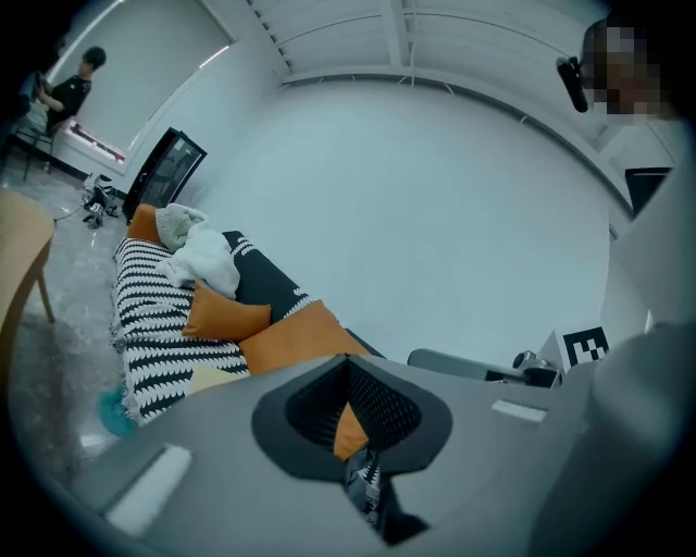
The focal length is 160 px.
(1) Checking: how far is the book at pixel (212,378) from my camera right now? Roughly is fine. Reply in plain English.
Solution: The camera is 35 cm from the book at pixel (212,378).
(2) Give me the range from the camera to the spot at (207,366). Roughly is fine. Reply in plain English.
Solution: I'd say 37 cm.
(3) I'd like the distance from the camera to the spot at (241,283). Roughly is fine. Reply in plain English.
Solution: Roughly 80 cm from the viewpoint.
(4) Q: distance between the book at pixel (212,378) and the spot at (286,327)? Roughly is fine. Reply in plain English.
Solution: 29 cm or so.
